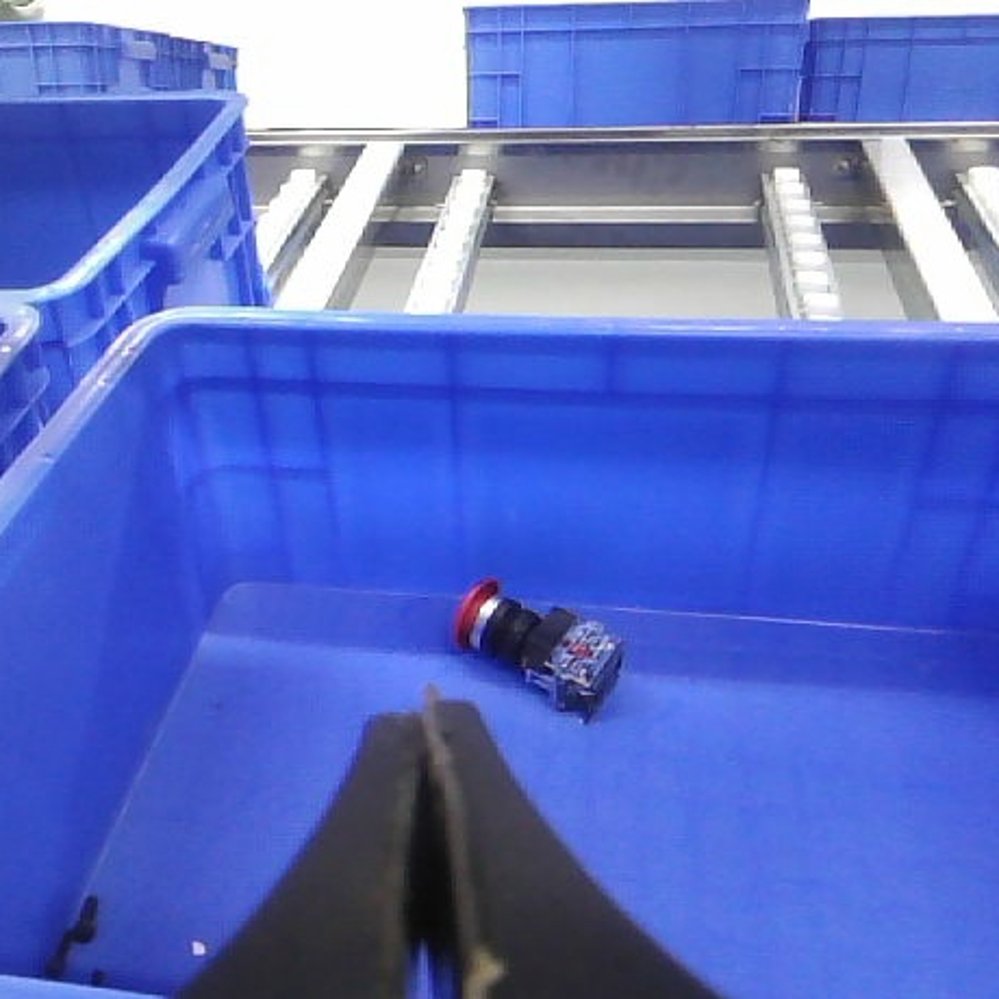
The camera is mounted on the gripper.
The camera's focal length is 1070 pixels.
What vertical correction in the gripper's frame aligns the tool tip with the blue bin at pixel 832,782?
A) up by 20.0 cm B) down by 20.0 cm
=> B) down by 20.0 cm
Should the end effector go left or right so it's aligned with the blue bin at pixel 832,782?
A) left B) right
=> B) right
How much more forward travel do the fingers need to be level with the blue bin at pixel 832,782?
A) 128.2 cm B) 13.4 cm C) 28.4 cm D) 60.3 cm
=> C) 28.4 cm
